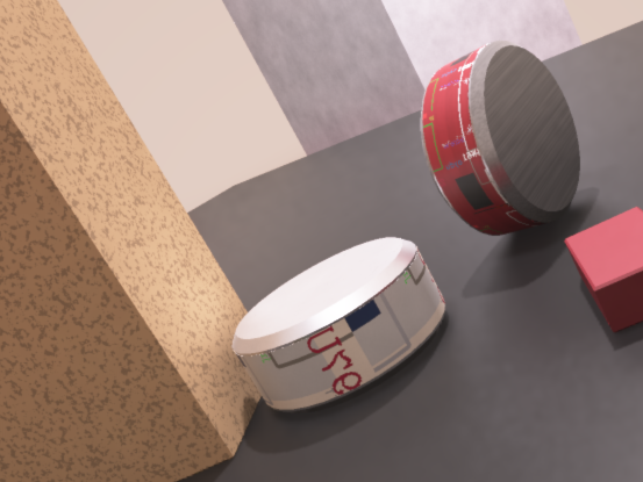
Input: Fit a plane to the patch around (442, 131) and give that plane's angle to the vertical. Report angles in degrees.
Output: 29°
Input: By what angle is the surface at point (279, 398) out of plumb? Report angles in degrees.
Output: 1°
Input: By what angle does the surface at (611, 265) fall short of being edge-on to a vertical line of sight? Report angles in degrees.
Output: 90°
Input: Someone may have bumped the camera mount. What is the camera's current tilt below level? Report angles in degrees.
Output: 10°
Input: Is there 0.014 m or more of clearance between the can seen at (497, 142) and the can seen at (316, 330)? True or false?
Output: true
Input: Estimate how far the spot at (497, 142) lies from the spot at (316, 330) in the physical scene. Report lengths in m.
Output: 0.112 m
